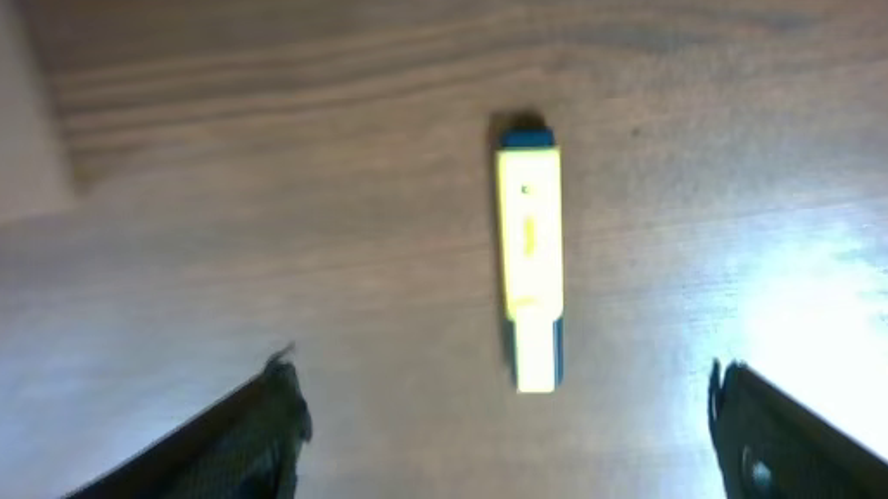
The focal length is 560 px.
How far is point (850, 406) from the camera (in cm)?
26.2
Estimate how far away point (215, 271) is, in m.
0.263
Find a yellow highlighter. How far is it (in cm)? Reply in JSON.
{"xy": [529, 189], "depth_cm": 23.2}
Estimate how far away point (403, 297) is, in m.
0.261
